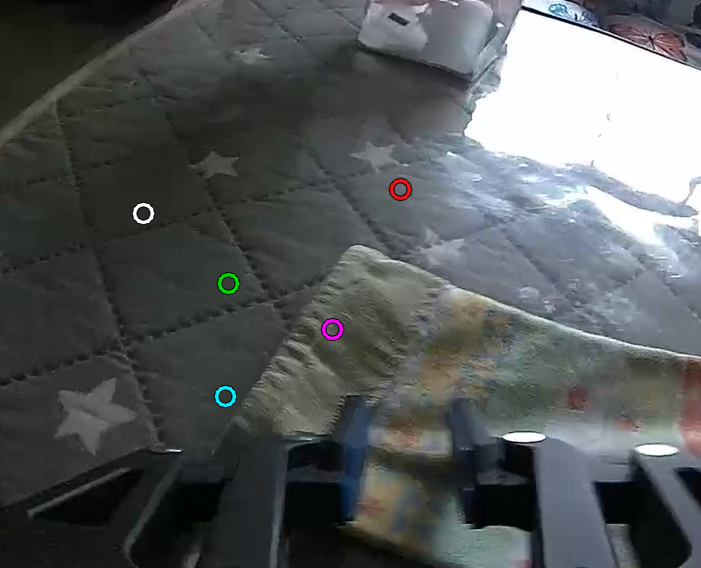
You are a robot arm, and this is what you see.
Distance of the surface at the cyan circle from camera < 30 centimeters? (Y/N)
Y
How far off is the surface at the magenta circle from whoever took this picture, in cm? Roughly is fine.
I'd estimate 19 centimeters.
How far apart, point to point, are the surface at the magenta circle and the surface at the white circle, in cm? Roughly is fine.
My estimate is 10 centimeters.
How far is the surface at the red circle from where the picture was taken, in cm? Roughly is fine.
27 centimeters from the camera.
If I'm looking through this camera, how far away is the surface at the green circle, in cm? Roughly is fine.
22 centimeters or so.
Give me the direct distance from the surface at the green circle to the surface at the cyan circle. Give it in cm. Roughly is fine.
Looks like 5 centimeters.
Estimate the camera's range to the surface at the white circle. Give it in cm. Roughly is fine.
About 24 centimeters from the camera.
